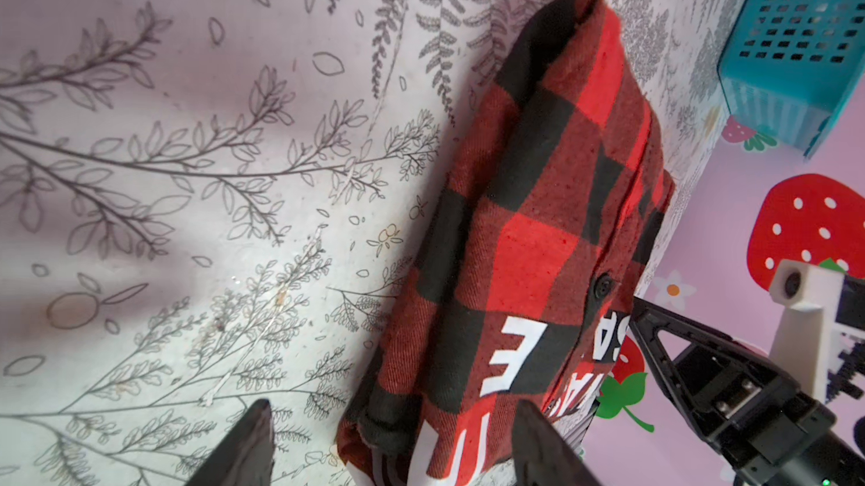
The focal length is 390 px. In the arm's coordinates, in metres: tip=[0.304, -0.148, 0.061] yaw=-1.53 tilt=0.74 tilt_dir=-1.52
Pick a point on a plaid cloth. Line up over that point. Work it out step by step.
Plaid cloth: at (514, 302)
Going straight down, the gripper lands at: (287, 305)
Gap right in the picture: about 0.065 m
Gap up in the picture: about -0.008 m
Picture right, in the arm's axes = (cos(yaw), sin(yaw)) = (cos(-1.53), sin(-1.53)) = (0.041, -0.999)
Picture up, in the arm's axes = (-sin(yaw), cos(yaw)) = (0.999, 0.041)
Move = gap right * picture right + gap up * picture up = 0.065 * (0.041, -0.999) + (-0.008) * (0.999, 0.041) = (-0.005, -0.065) m
Target = tip + move = (0.304, -0.148) + (-0.005, -0.065) = (0.299, -0.213) m
Distance to move = sqrt((-0.005)^2 + (-0.065)^2) = 0.065 m
Lined up to begin with (within 0.02 m)? 0.065 >= 0.02, so no
